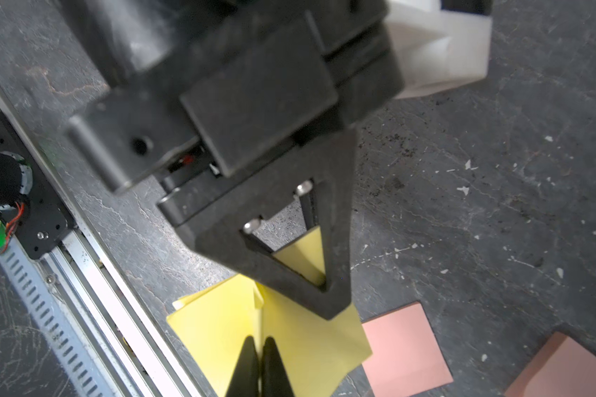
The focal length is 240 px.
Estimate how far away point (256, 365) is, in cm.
7.8
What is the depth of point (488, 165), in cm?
24.2
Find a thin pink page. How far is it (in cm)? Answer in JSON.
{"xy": [405, 367], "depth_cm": 24.3}
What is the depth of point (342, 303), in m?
0.11
